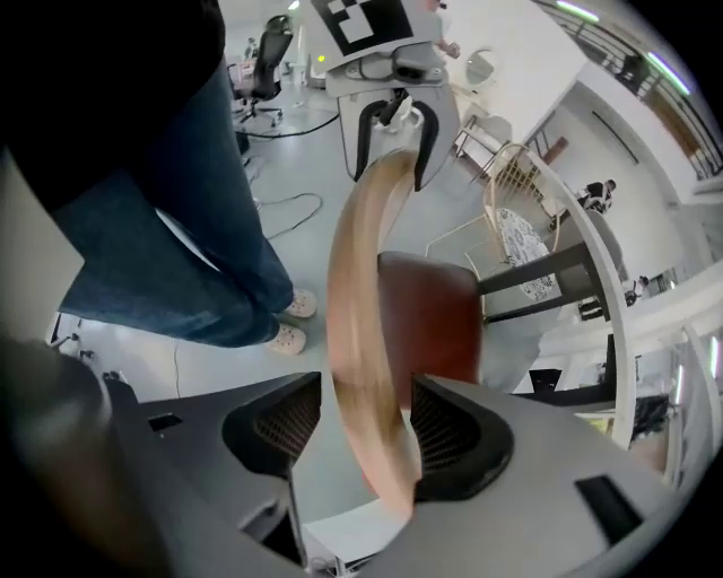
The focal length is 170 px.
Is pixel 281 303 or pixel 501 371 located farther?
pixel 501 371

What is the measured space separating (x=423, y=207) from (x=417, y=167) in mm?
1162

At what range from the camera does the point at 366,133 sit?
13.5cm

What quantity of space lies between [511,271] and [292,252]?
0.901 metres

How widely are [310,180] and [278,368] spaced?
110.1 cm

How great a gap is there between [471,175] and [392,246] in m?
1.720

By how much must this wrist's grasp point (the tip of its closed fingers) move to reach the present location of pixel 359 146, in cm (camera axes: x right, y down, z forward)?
(0.4, -19.7, 3.6)

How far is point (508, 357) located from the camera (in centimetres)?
85.8

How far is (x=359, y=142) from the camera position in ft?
0.459

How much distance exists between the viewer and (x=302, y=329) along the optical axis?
28.25 inches

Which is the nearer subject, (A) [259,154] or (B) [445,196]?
(A) [259,154]

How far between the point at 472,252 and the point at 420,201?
535 millimetres

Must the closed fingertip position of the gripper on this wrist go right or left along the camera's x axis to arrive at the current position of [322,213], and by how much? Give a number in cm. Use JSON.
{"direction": "left", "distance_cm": 22.0}

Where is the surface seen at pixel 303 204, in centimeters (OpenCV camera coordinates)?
(-34.4, -48.9, 90.5)

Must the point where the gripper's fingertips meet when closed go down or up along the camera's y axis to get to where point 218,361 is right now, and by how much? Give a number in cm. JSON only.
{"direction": "down", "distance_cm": 25.7}

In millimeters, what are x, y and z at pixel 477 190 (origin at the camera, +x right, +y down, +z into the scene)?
(1251, -1075, 1498)

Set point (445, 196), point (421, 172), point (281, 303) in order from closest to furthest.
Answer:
point (421, 172)
point (281, 303)
point (445, 196)

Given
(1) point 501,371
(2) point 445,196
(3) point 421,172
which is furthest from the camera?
(2) point 445,196

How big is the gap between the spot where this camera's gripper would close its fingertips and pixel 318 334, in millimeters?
657

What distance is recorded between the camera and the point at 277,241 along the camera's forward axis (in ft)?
2.642

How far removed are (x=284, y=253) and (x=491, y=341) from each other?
1271 mm

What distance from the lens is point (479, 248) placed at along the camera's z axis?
112.6 centimetres

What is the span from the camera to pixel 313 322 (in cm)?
73.3

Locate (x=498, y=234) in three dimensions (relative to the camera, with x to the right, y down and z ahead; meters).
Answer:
(0.477, -0.191, 0.489)

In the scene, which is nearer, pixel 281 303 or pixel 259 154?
pixel 281 303

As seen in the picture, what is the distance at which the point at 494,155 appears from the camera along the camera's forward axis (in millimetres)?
1277

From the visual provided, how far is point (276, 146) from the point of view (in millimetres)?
1048
